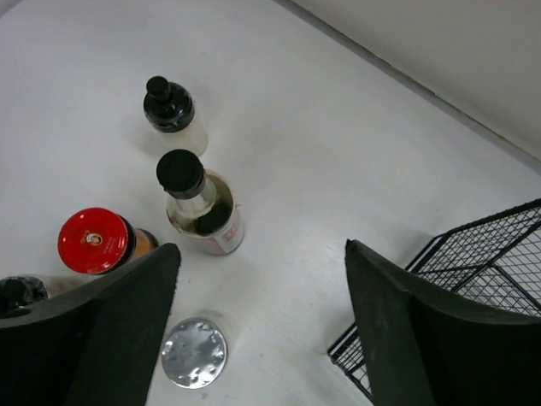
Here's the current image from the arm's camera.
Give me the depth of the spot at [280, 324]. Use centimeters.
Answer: Close to 43.8 cm.
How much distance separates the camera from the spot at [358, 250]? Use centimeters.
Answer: Estimated at 12.7 cm.
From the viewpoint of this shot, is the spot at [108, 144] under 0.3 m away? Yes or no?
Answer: No.
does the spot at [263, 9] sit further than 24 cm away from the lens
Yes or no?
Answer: Yes.
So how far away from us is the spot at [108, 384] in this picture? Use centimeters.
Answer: The spot at [108, 384] sits about 8.6 cm away.
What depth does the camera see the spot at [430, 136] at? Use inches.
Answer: Depth: 20.4 in.
